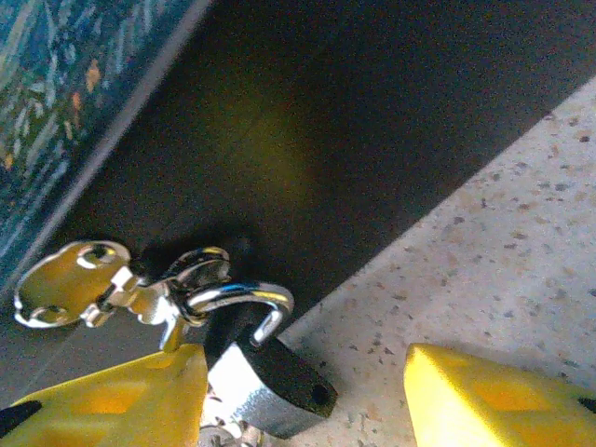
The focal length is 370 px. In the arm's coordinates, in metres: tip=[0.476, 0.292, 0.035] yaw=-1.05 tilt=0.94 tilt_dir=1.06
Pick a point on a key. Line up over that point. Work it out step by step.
Key: pixel (65, 285)
Spot straight below the gripper: (347, 359)
Offset right in the picture ≈ -0.006 m
Offset up in the picture ≈ 0.014 m
Picture right, in the arm's axes = (cos(yaw), sin(yaw)) = (cos(-1.05), sin(-1.05)) = (0.498, -0.867)
Picture up, in the arm's axes = (-sin(yaw), cos(yaw)) = (0.867, 0.498)
Move = offset right × picture right + offset up × picture up = -0.006 × (0.498, -0.867) + 0.014 × (0.867, 0.498) = (0.009, 0.012) m
Target = tip + move = (0.476, 0.292) + (0.009, 0.012) = (0.485, 0.304) m
Length of the move = √(0.009² + 0.012²) = 0.015 m
Lined up before the move (within 0.02 m)? 0.015 < 0.02, so yes
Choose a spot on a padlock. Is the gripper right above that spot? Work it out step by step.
Padlock: pixel (270, 382)
Spot straight below the gripper: (347, 359)
Offset right in the picture ≈ -0.007 m
Offset up in the picture ≈ -0.005 m
Picture right, in the arm's axes = (cos(yaw), sin(yaw)) = (cos(-1.05), sin(-1.05)) = (0.498, -0.867)
Picture up, in the arm's axes = (-sin(yaw), cos(yaw)) = (0.867, 0.498)
Move = offset right × picture right + offset up × picture up = -0.007 × (0.498, -0.867) + (-0.005) × (0.867, 0.498) = (-0.008, 0.004) m
Target = tip + move = (0.476, 0.292) + (-0.008, 0.004) = (0.468, 0.296) m
Length of the move = √((-0.008)² + 0.004²) = 0.009 m
Lined up (within 0.02 m)? 0.009 < 0.02, so yes
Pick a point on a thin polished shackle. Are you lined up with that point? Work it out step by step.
Thin polished shackle: pixel (237, 296)
Spot straight below the gripper: (347, 359)
Offset right in the picture ≈ 0.004 m
Offset up in the picture ≈ 0.014 m
Picture right, in the arm's axes = (cos(yaw), sin(yaw)) = (cos(-1.05), sin(-1.05)) = (0.498, -0.867)
Picture up, in the arm's axes = (-sin(yaw), cos(yaw)) = (0.867, 0.498)
Move = offset right × picture right + offset up × picture up = 0.004 × (0.498, -0.867) + 0.014 × (0.867, 0.498) = (0.014, 0.004) m
Target = tip + move = (0.476, 0.292) + (0.014, 0.004) = (0.490, 0.296) m
Length of the move = √(0.014² + 0.004²) = 0.015 m
Lined up (within 0.02 m)? 0.015 < 0.02, so yes
